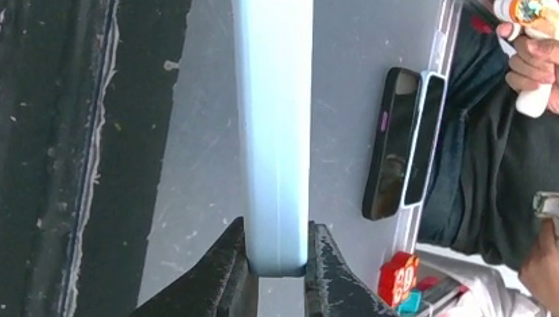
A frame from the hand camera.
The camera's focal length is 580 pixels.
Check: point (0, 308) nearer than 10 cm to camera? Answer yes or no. No
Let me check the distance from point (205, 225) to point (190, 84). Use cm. 9.4
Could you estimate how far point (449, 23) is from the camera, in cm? 66.9
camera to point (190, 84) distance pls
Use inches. 13.0
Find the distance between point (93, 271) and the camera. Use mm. 301
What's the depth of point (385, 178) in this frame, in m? 0.574
